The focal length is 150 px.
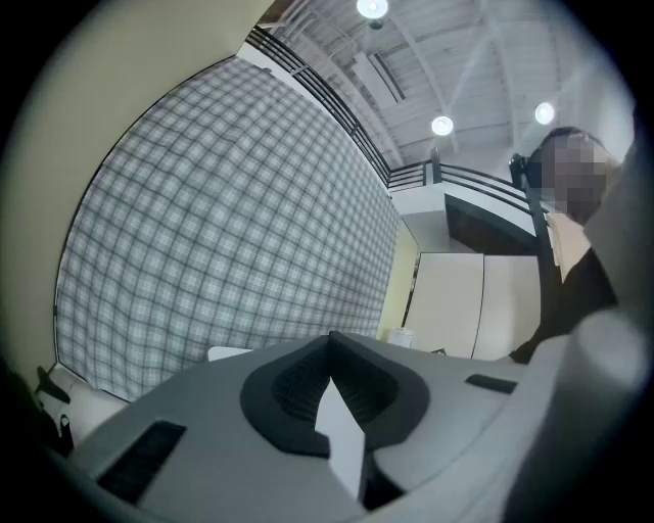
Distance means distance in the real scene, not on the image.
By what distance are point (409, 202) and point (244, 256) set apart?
2951 millimetres

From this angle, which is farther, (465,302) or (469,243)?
(469,243)

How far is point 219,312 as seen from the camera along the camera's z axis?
18.72 inches

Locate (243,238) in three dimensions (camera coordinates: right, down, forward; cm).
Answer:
(-31.3, -8.2, 53.6)

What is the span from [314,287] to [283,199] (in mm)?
440

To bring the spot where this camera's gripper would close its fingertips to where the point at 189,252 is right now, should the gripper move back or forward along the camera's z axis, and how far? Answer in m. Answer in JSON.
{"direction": "forward", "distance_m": 0.309}

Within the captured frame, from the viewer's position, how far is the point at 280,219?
0.627 metres

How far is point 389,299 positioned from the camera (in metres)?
1.509

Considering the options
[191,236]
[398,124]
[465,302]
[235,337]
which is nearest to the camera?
[191,236]

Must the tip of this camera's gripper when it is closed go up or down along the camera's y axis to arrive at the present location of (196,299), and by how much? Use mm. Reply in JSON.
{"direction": "down", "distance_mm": 82}

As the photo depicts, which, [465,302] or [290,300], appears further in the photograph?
[465,302]

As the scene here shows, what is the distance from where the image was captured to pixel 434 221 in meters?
2.361

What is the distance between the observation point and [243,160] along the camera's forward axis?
1.701ft

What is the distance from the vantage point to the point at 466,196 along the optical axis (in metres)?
2.008

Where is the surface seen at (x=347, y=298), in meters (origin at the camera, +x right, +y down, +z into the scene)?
(0.132, 0.248, 0.977)

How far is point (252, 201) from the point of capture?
55.3 centimetres

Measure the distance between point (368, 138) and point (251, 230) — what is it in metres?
3.358

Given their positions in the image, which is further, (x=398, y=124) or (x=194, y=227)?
(x=398, y=124)

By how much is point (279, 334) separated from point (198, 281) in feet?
1.297

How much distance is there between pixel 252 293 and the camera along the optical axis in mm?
556

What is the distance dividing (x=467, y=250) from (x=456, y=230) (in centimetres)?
54.7

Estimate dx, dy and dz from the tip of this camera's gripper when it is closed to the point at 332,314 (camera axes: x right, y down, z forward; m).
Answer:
(0.023, 0.264, 0.774)

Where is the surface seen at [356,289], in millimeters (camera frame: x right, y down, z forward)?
(196, 200, 1039)

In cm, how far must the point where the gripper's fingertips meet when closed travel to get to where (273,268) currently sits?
55.2

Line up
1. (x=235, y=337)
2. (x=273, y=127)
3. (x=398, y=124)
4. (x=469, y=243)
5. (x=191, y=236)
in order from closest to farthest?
1. (x=191, y=236)
2. (x=235, y=337)
3. (x=273, y=127)
4. (x=469, y=243)
5. (x=398, y=124)

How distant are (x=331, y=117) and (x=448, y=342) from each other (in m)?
2.390

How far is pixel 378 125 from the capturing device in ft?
10.990
